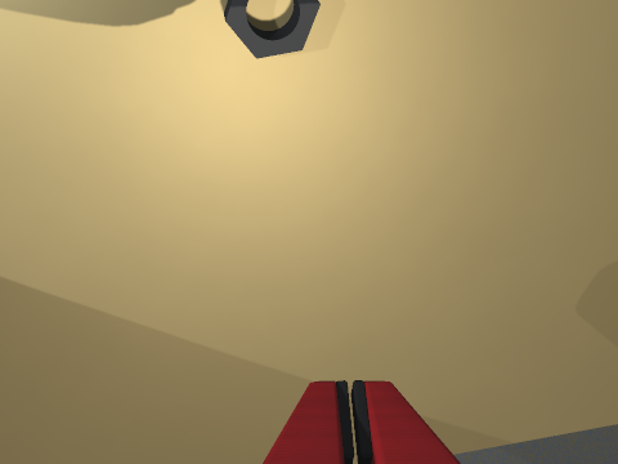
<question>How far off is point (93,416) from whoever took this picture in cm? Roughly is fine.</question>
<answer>41 cm.</answer>
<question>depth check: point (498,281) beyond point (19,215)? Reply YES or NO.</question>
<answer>YES.</answer>
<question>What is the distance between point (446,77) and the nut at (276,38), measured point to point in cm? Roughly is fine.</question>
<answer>10 cm.</answer>
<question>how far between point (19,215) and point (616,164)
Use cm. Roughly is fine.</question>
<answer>35 cm.</answer>
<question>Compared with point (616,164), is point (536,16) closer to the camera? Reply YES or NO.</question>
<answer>YES.</answer>
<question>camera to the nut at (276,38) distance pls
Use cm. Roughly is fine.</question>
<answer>29 cm.</answer>
